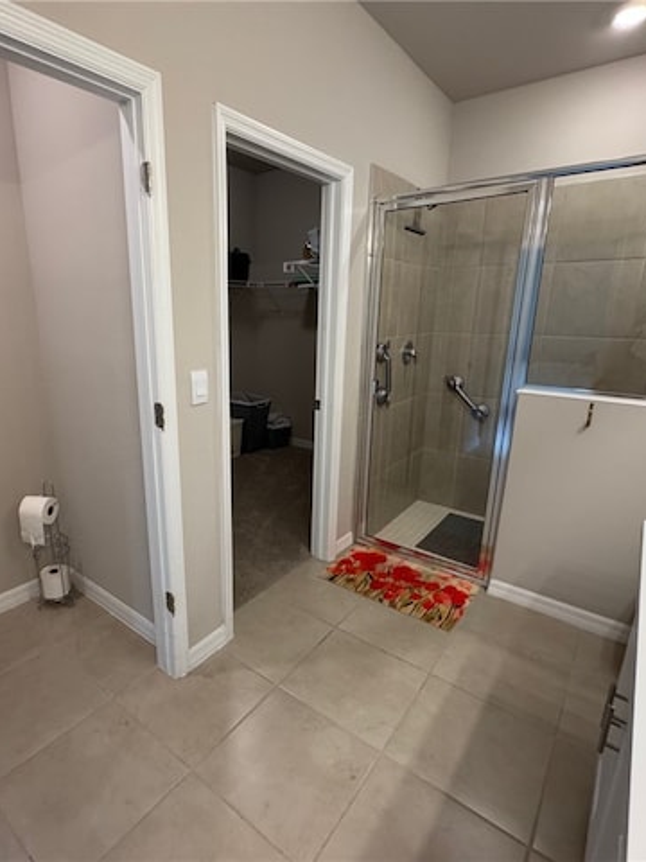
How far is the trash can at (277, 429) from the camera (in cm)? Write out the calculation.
Opposite edges: (276, 413), (276, 449)
Physical size ≈ 37.0 cm
Size in pixels = 449 - 413 = 36 px
Focal length ≈ 450 px
Depth = focal length × physical size / size in pixels = 450 × 37.0 / 36 = 462.5 cm
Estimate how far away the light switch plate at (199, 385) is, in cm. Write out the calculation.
Opposite edges: (199, 369), (200, 404)
Physical size ≈ 13.0 cm
Size in pixels = √((200 - 199)² + (404 - 369)²) = 35 px
Depth = focal length × physical size / size in pixels = 450 × 13.0 / 35 = 167.1 cm
